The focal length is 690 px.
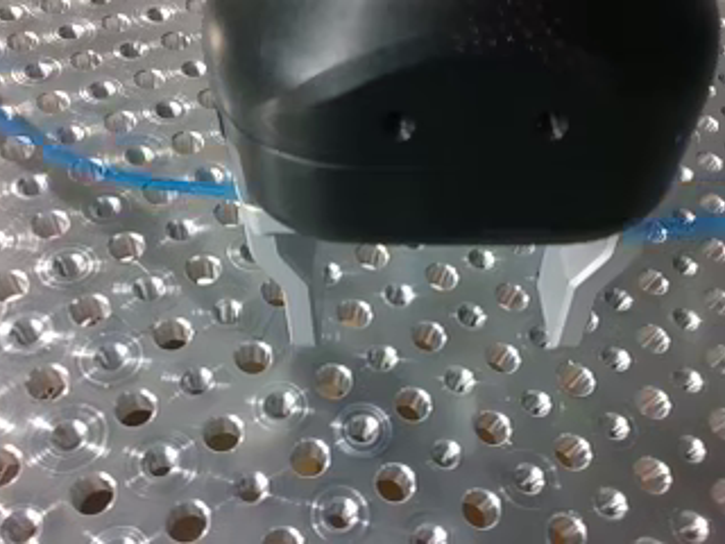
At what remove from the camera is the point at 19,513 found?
0.458 feet

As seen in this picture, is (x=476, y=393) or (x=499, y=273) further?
(x=499, y=273)

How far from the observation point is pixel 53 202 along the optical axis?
184mm

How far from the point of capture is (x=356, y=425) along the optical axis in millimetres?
161

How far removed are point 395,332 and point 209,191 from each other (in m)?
0.066

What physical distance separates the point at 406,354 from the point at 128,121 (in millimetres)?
107

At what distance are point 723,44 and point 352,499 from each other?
9.51 inches

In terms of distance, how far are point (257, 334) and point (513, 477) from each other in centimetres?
7.0

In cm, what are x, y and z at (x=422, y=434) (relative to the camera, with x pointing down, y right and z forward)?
(3.8, 1.4, 16.1)

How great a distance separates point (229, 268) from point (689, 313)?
130 millimetres

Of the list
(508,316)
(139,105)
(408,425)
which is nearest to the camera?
(408,425)

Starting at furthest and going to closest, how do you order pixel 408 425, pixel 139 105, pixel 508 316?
pixel 139 105
pixel 508 316
pixel 408 425

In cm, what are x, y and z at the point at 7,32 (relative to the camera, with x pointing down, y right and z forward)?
(-7.3, -10.8, 21.7)

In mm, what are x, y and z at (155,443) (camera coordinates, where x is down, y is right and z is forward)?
(37, -45, 151)

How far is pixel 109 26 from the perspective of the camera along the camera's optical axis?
226 millimetres

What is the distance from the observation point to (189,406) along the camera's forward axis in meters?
0.157

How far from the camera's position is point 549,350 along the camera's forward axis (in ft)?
0.591

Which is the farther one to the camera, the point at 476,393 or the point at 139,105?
the point at 139,105

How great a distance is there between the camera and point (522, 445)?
163mm

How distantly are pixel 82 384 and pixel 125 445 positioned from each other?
18 mm

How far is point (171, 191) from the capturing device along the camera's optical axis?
0.192 m

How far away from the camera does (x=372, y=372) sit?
16.9cm

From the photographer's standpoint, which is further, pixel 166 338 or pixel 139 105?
pixel 139 105
